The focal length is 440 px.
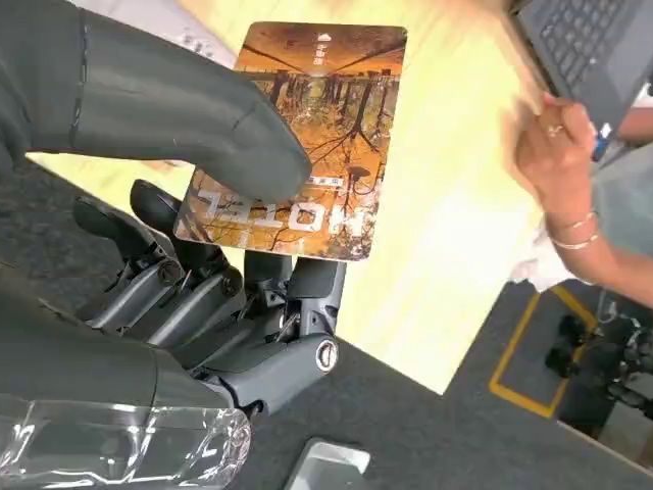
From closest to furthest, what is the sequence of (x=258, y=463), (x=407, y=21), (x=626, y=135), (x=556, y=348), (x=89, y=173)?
(x=89, y=173)
(x=407, y=21)
(x=626, y=135)
(x=258, y=463)
(x=556, y=348)

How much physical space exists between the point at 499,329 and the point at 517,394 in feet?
1.297

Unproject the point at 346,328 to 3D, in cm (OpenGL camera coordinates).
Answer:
(1.8, -8.1, -43.1)

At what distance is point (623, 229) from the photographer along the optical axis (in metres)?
0.803

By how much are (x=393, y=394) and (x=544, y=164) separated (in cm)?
124.9

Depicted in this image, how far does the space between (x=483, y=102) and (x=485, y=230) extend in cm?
13.9

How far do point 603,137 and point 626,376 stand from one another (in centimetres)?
204.2

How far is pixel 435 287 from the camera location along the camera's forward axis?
0.485 metres

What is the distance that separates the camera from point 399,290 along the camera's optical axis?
1.501 ft

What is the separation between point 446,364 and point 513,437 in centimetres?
185.3

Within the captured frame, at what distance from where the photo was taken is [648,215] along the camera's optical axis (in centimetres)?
76.7

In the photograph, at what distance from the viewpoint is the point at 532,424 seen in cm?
212.3

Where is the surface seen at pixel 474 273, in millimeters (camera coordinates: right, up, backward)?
(169, -32, -516)

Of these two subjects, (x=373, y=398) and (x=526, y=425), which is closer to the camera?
(x=373, y=398)

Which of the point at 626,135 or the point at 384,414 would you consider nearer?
the point at 626,135

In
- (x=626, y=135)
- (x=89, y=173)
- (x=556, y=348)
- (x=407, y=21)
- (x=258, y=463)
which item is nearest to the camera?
(x=89, y=173)

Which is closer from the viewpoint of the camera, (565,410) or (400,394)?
(400,394)

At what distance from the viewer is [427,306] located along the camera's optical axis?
0.485 metres

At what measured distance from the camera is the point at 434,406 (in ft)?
5.587

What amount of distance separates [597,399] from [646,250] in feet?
6.762

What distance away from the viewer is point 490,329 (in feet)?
5.866

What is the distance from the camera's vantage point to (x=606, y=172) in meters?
0.848

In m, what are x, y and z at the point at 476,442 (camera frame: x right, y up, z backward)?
(0.639, -0.844, -1.915)
